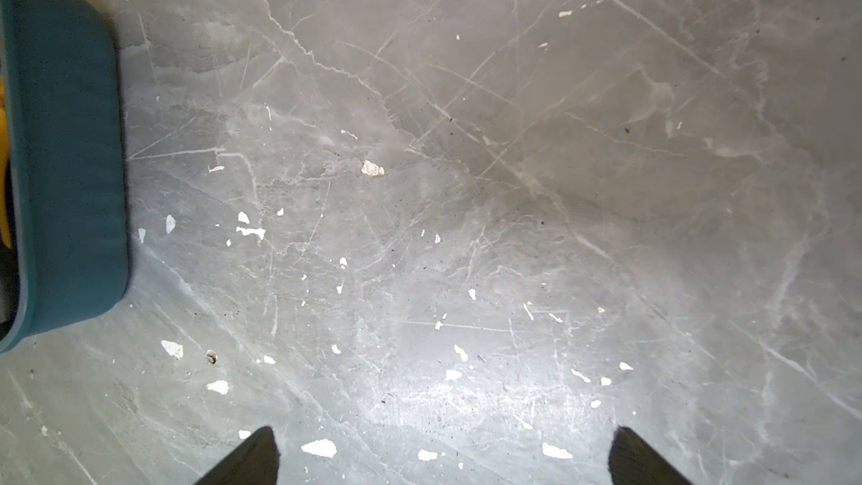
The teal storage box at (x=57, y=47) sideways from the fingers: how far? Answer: left: 0.246m
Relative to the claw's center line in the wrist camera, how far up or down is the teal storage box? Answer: up: 0.100m
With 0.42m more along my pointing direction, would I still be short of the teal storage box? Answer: no
